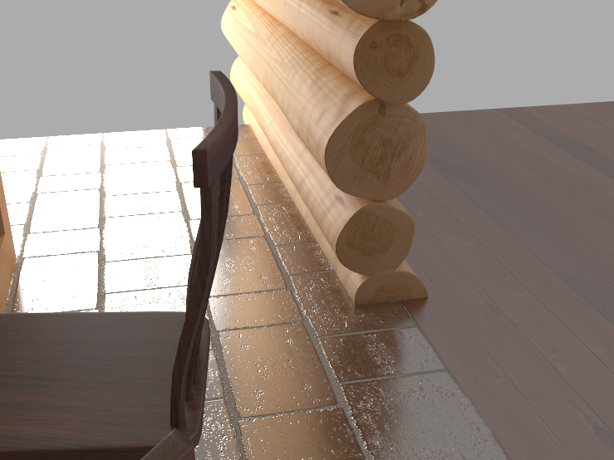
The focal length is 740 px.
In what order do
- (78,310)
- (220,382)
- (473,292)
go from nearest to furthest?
(220,382) < (78,310) < (473,292)

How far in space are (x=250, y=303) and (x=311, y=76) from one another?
3.34 feet

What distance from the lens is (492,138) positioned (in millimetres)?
5167

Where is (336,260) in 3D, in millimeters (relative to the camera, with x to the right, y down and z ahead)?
(132, 139, 3366)

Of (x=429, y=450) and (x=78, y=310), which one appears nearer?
(x=429, y=450)

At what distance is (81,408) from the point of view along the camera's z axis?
1.15 metres

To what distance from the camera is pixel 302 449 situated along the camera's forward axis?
90.7 inches

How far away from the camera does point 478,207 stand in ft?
13.4

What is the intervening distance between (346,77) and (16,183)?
7.46 feet

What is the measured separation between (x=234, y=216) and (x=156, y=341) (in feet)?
8.55

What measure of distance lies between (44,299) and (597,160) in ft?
11.4

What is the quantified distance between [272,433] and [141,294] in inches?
41.9

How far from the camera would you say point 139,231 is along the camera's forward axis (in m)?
3.73

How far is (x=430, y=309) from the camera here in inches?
122

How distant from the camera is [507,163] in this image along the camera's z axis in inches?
186

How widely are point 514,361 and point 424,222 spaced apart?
1.24 metres

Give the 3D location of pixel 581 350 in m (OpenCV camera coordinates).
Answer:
(1.04, 0.46, 2.84)

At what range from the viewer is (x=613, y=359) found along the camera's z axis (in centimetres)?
279

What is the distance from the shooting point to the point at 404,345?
284 centimetres

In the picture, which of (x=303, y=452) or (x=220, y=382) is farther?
(x=220, y=382)

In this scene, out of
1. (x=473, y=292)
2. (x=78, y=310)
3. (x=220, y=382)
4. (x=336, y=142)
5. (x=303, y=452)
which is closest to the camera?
(x=303, y=452)

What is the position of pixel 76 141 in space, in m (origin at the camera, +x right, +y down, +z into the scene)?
(-1.57, -0.61, 5.00)

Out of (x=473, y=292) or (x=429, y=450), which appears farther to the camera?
(x=473, y=292)
